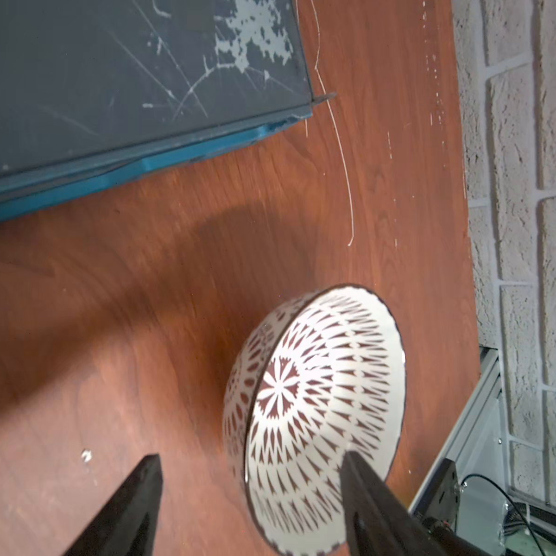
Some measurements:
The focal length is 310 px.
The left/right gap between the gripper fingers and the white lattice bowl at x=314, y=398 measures 4 centimetres right.
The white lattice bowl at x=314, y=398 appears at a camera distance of 19 centimetres.
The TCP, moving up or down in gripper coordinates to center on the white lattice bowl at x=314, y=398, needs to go 5 centimetres down.
